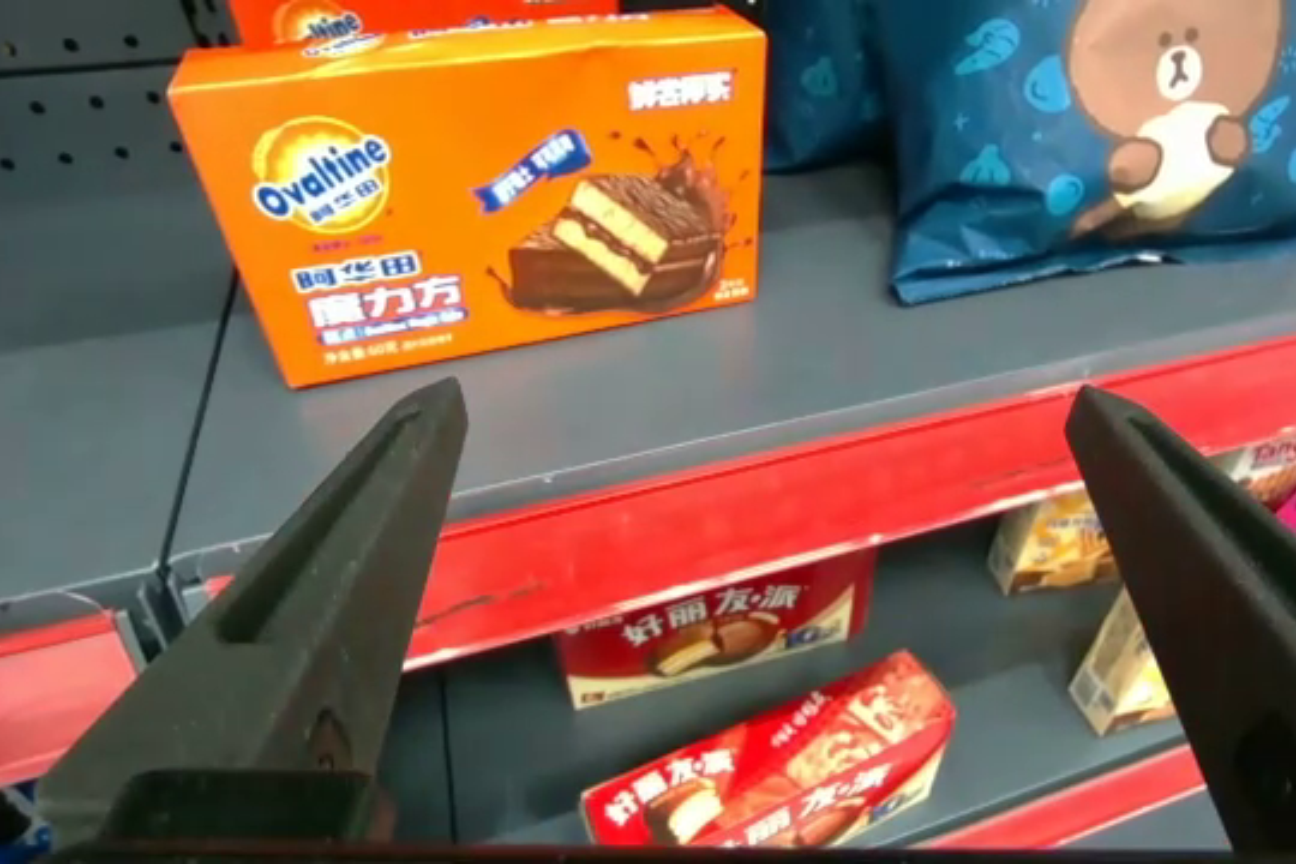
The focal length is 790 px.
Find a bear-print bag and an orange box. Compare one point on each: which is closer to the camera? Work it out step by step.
Bear-print bag: pixel (1105, 133), depth ≈ 29.7 cm
Orange box: pixel (471, 195), depth ≈ 25.5 cm
Compare the depths: 25.5 < 29.7
Closer: orange box
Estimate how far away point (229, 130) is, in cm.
21.6
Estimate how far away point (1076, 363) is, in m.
0.290
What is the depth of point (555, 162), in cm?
26.1
